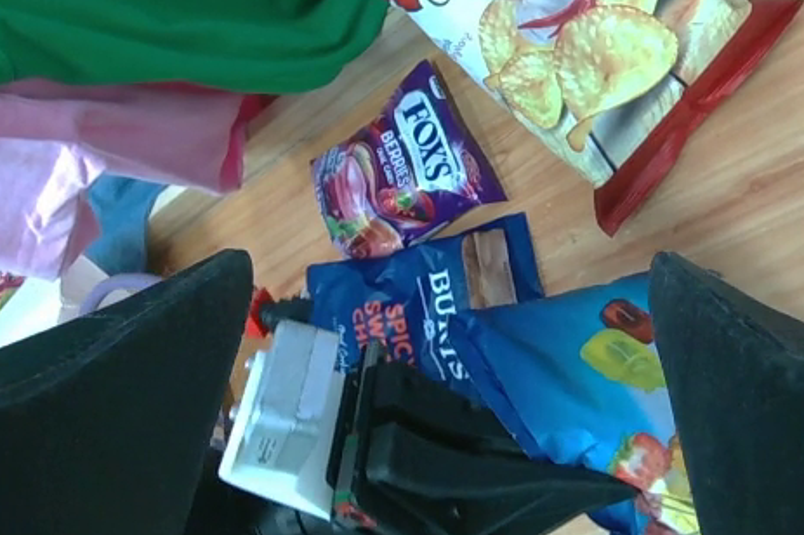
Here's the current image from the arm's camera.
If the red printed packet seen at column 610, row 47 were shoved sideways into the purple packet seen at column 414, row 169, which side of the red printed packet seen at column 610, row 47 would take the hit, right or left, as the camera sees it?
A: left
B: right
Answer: A: left
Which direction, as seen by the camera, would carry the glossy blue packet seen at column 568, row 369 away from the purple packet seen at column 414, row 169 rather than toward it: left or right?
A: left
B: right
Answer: B: right
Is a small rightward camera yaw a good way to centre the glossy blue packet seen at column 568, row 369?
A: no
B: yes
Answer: B: yes
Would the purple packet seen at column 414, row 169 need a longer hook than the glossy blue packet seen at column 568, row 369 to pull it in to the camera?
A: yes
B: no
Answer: A: yes
